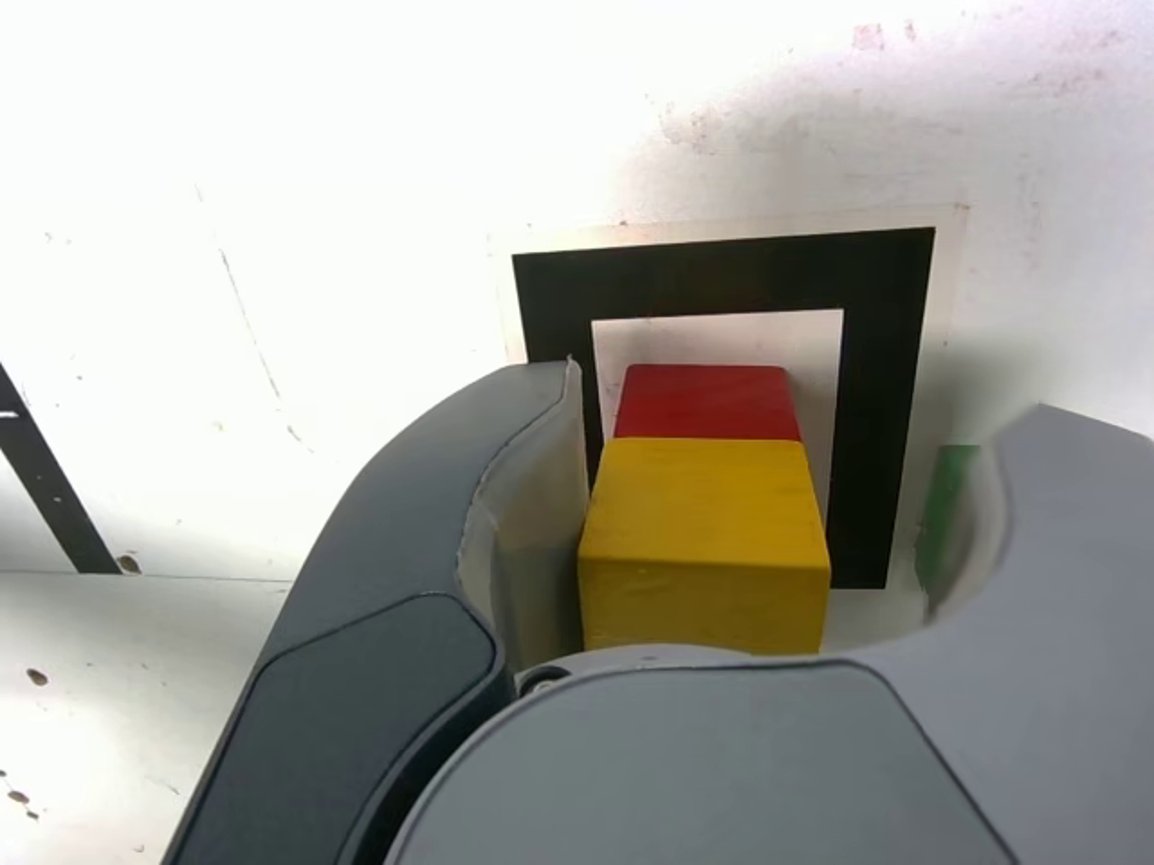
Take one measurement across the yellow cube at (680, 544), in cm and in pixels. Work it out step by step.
Physical size ≈ 4.0 cm
Edges: (581, 543), (824, 547)
Size in the image = √((824 - 581)² + (547 - 543)²) = 243 px
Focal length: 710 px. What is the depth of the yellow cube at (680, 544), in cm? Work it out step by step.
Distance = focal length × physical size / size in the image = 710 × 4.0 / 243 = 11.7 cm
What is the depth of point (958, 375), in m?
0.171
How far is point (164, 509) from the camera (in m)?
0.240
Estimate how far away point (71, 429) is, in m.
0.228
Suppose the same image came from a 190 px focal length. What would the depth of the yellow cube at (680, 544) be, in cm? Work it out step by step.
Distance = focal length × physical size / size in the image = 190 × 4.0 / 243 = 3.1 cm
